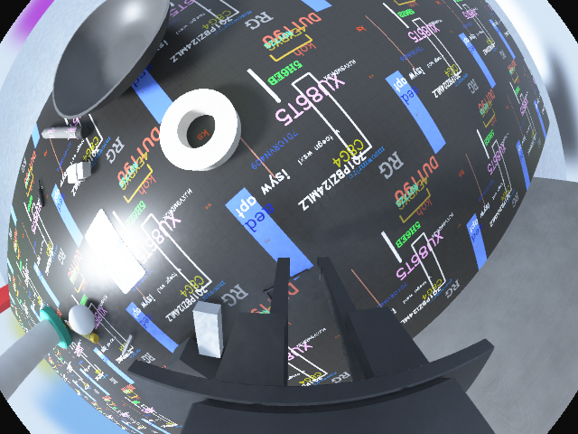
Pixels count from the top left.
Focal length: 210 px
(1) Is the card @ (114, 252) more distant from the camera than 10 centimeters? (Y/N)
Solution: Y
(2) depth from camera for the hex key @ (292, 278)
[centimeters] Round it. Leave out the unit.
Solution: 18
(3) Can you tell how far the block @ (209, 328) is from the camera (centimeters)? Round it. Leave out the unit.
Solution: 17
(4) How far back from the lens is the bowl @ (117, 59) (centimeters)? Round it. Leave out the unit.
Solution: 13
